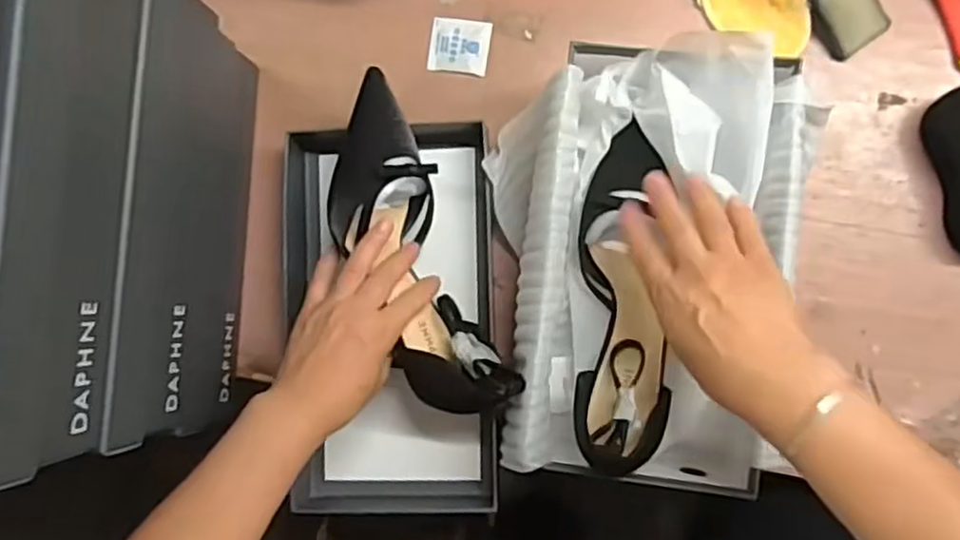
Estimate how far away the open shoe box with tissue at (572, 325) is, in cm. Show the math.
Opposite edges: (677, 34), (680, 490)
Physical size parallel to the image plane ~ 33.1 cm
Size in pixels = sqrt((680 - 677)**2 + (490 - 34)**2) = 456 px
Focal length ~ 730 px
Depth = focal length * physical size / size in pixels = 730 * 33.1 / 456 = 53.0 cm
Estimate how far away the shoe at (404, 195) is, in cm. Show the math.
Opposite edges: (363, 77), (496, 409)
Physical size parallel to the image plane ~ 27.3 cm
Size in pixels = sqrt((496 - 363)**2 + (409 - 77)**2) = 358 px
Depth = focal length * physical size / size in pixels = 730 * 27.3 / 358 = 55.7 cm
